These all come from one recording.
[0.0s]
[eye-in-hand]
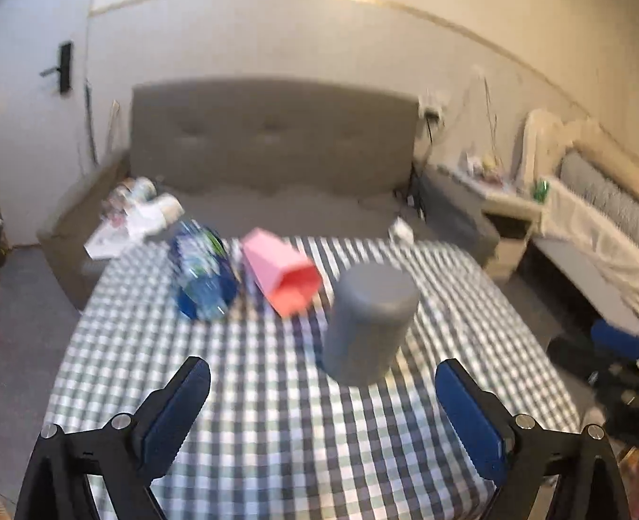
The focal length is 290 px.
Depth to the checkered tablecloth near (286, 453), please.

7.5 in

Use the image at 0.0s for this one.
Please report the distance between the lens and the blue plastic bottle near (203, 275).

10.2 in

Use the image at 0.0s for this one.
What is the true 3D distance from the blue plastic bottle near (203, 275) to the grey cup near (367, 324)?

6.2 in

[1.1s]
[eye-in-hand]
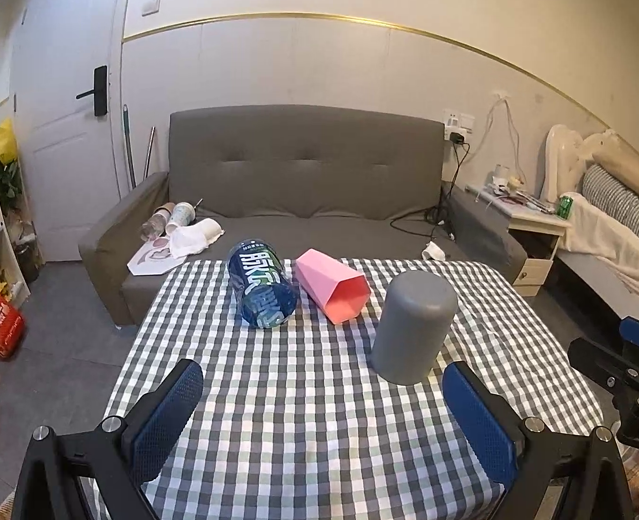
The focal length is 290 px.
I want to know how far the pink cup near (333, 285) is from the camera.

12.8 in

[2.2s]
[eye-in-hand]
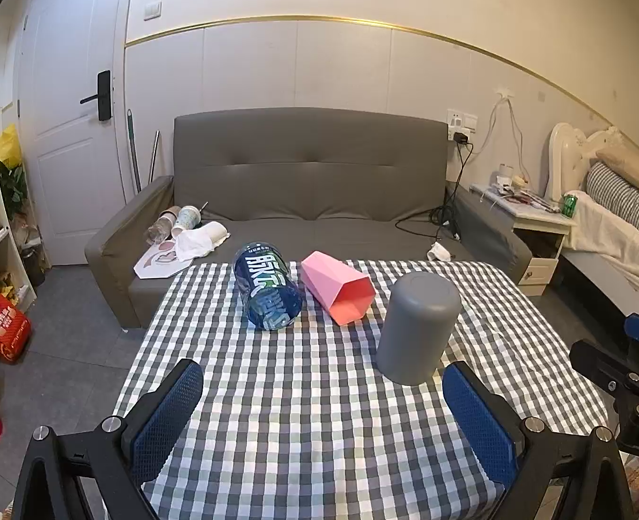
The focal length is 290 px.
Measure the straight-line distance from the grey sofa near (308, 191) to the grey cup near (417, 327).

38.3 in

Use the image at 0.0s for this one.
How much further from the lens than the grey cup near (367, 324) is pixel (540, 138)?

37.6 in

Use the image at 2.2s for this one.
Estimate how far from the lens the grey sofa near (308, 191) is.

45.1 in

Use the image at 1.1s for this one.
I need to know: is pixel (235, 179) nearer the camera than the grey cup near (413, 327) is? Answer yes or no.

no

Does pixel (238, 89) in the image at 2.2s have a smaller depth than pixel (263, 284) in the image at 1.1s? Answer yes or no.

no

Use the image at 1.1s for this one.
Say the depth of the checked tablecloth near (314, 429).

8.9 in

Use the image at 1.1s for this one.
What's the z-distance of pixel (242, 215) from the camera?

45.2 in

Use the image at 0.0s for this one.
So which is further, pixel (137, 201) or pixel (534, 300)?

pixel (534, 300)

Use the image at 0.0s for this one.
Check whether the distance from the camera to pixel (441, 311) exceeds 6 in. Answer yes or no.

yes

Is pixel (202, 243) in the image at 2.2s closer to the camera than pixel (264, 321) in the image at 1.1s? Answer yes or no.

no

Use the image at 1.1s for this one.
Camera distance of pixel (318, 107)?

41.4 in

